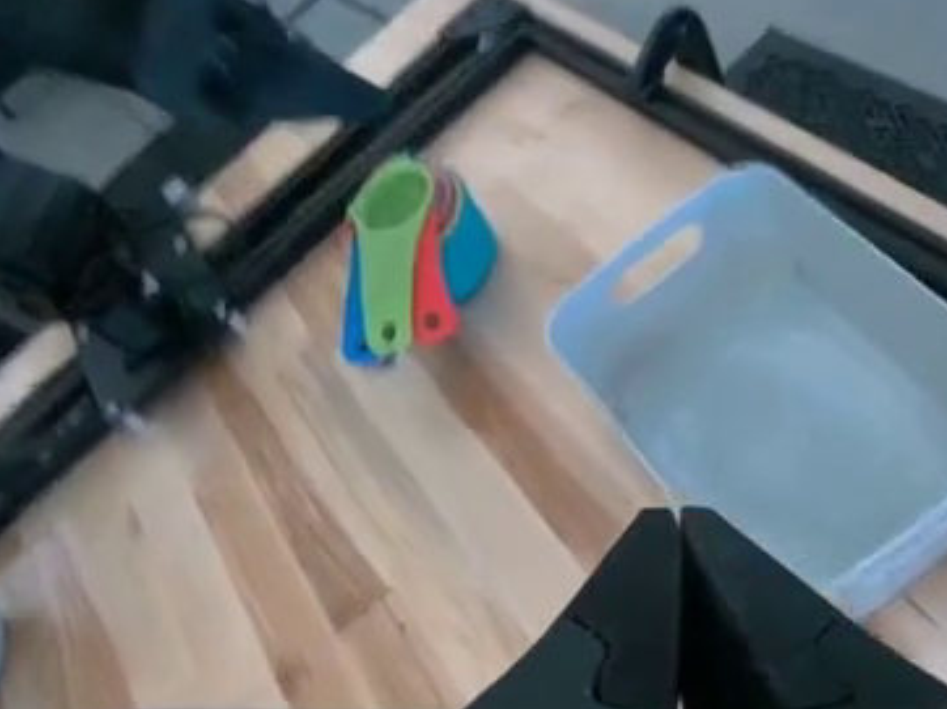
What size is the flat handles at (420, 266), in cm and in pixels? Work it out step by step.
Real span ≈ 11.6 cm
Endpoints: (417, 344), (425, 161)
Apparent span = sqrt((425 - 417)^2 + (344 - 161)^2) = 183 px
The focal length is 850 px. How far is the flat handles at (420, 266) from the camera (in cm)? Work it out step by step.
Depth = focal length * real span / apparent span = 850 * 11.6 / 183 = 53.9 cm
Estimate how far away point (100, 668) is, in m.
0.530
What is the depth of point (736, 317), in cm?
47.0
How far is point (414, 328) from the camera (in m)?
0.507
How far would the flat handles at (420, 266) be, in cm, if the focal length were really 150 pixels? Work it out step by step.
Depth = focal length * real span / apparent span = 150 * 11.6 / 183 = 9.5 cm
